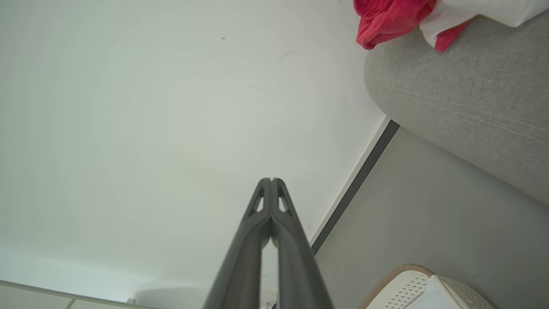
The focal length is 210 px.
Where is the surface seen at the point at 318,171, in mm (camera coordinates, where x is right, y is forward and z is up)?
(166, 734, 0)

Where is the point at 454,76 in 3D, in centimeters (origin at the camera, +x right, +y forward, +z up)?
(17.3, 18.5, 8.9)

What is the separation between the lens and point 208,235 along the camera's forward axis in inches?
33.02

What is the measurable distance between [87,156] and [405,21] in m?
0.844

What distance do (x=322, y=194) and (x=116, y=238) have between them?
2.706 feet

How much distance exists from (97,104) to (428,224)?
3.084 ft

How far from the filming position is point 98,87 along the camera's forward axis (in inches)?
21.84

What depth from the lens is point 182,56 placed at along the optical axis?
1.761ft

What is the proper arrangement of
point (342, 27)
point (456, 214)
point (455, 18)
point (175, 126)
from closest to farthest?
point (455, 18)
point (456, 214)
point (342, 27)
point (175, 126)

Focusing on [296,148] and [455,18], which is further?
[296,148]

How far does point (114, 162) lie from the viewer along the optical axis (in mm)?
663

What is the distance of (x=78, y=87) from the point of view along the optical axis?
1.803 ft

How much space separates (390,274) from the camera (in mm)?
413

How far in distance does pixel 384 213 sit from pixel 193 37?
2.415 feet

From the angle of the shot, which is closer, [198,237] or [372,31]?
[372,31]

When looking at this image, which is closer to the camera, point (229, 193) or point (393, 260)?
point (393, 260)

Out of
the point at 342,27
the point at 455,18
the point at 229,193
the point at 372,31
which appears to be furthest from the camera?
the point at 229,193

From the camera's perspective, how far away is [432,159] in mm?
539

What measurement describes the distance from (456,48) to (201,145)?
61.6 cm

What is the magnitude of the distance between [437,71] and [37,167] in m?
1.031

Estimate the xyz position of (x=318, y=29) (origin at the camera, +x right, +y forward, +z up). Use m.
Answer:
(0.122, 0.527, 0.366)

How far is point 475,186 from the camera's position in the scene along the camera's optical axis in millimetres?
429

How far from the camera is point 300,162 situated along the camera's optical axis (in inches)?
28.08
